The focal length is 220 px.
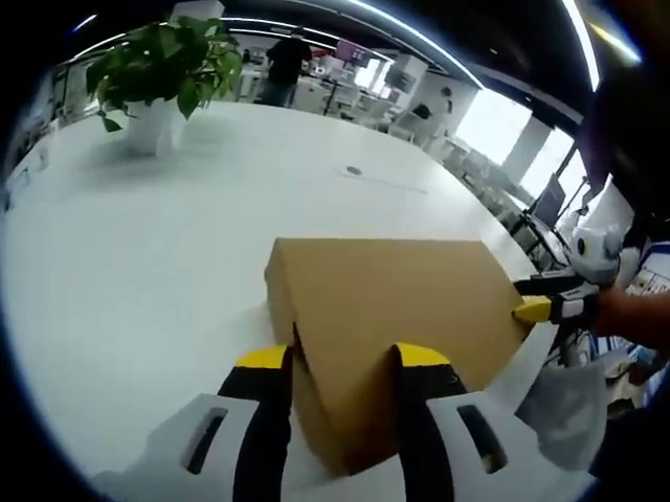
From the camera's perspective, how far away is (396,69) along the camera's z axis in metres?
2.62

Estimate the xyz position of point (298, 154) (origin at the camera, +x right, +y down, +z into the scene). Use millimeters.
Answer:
(-106, -227, 486)

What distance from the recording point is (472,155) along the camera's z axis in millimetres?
3868

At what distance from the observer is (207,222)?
25.2 cm

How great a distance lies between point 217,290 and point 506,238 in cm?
88.1

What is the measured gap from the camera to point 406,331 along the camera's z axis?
126mm

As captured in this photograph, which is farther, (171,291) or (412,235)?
(412,235)

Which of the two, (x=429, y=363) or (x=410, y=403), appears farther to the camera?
(x=429, y=363)

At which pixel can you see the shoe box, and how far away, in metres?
(387, 314), 0.130 metres

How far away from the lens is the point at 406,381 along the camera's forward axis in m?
0.08

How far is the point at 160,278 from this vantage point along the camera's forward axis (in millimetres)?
175

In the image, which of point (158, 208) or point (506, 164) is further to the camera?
point (506, 164)

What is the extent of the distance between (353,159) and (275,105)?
2433mm

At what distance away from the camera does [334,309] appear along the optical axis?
0.397ft

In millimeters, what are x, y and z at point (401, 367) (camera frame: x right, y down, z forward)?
(27, 55, 89)

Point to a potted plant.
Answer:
(157, 73)

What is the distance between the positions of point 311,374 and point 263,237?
8.35 inches

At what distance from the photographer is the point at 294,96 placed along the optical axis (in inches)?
92.96

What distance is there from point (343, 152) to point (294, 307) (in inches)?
22.70
